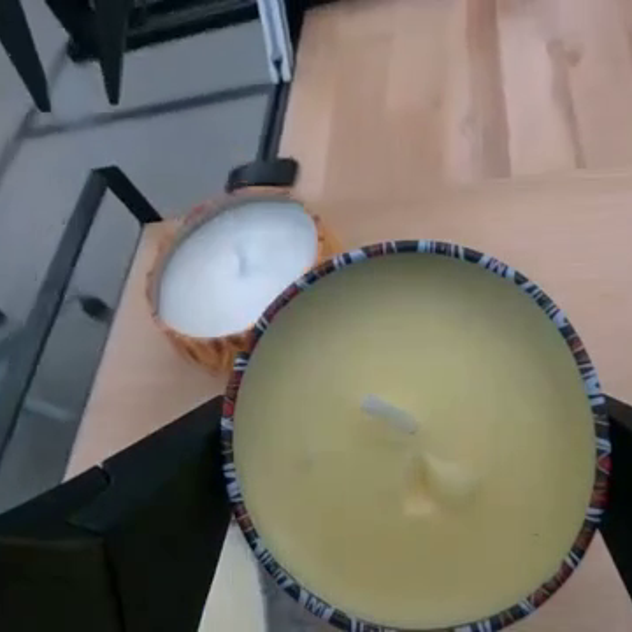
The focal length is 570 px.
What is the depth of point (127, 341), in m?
0.21
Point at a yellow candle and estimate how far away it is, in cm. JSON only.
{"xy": [413, 438], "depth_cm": 8.5}
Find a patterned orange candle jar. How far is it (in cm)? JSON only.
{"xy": [250, 239], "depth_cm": 17.5}
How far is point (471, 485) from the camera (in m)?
0.08
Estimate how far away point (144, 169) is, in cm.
184.7
